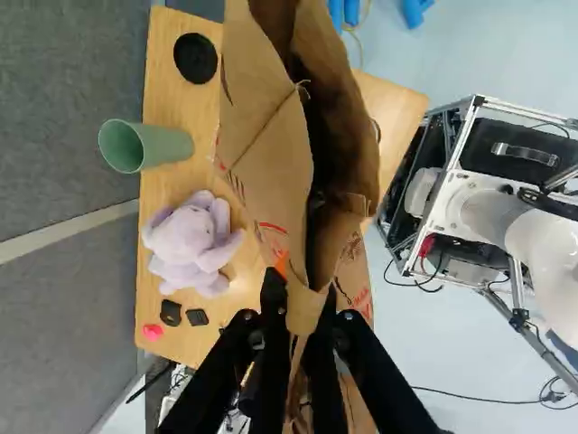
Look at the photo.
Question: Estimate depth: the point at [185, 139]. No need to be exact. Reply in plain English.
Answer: The depth of the point at [185, 139] is 0.48m.

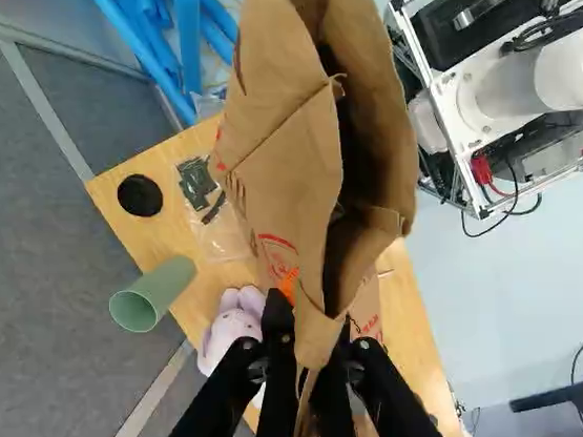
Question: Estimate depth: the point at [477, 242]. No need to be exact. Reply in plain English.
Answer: The depth of the point at [477, 242] is 1.17m.

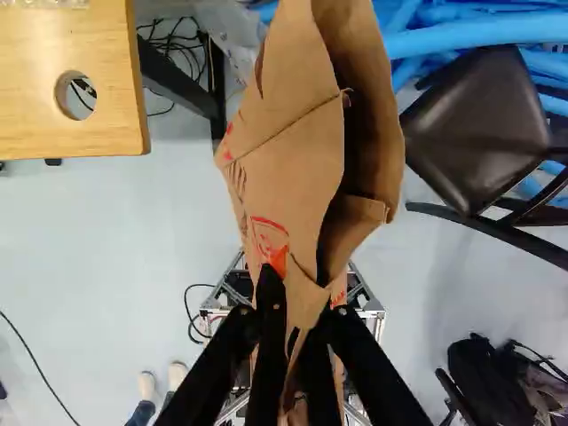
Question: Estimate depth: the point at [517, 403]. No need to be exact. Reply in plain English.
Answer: The depth of the point at [517, 403] is 0.96m.

